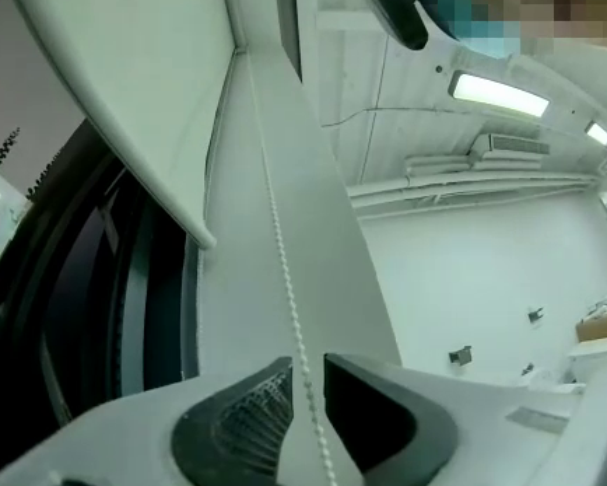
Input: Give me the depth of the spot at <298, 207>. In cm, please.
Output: about 29.9 cm
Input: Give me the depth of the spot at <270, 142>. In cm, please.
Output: about 37.5 cm
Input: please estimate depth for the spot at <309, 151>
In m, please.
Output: about 0.357 m
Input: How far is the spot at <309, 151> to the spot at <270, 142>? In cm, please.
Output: about 8.0 cm
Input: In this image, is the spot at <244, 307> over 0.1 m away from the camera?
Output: yes
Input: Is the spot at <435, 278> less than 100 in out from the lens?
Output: yes
